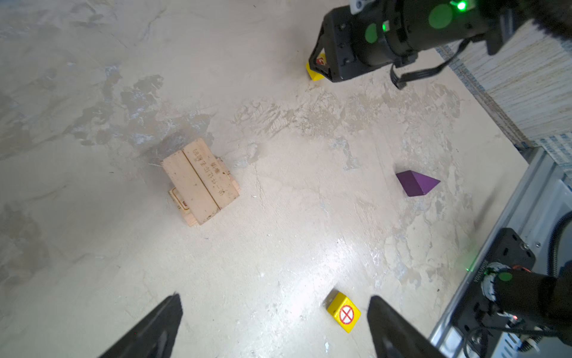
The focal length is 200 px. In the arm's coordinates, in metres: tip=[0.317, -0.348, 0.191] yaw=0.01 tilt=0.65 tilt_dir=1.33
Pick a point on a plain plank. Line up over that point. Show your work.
Plain plank: at (177, 167)
Going straight down, the gripper lands at: (248, 236)
Offset right in the picture: about -0.077 m
Offset up in the picture: about 0.075 m
Picture right, in the arm's axes = (cos(yaw), sin(yaw)) = (cos(0.01), sin(0.01)) = (1.000, 0.010)
Picture up, in the arm's axes = (-sin(yaw), cos(yaw)) = (-0.010, 1.000)
Move = offset right * picture right + offset up * picture up = -0.077 * (1.000, 0.010) + 0.075 * (-0.010, 1.000) = (-0.078, 0.074) m
Goal = tip + move = (0.317, -0.348) + (-0.078, 0.074) = (0.239, -0.274) m
Distance to move = sqrt((-0.078)^2 + 0.074^2) = 0.108 m
Lined up before the move (within 0.02 m)? 0.108 >= 0.02, so no
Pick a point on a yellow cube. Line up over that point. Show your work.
Yellow cube: at (342, 308)
Going straight down, the gripper lands at: (248, 236)
Offset right in the picture: about 0.120 m
Offset up in the picture: about -0.086 m
Picture right, in the arm's axes = (cos(yaw), sin(yaw)) = (cos(0.01), sin(0.01)) = (1.000, 0.010)
Picture up, in the arm's axes = (-sin(yaw), cos(yaw)) = (-0.010, 1.000)
Move = offset right * picture right + offset up * picture up = 0.120 * (1.000, 0.010) + (-0.086) * (-0.010, 1.000) = (0.121, -0.085) m
Goal = tip + move = (0.317, -0.348) + (0.121, -0.085) = (0.438, -0.433) m
Distance to move = sqrt(0.121^2 + (-0.085)^2) = 0.148 m
Lined up before the move (within 0.02 m)? 0.148 >= 0.02, so no
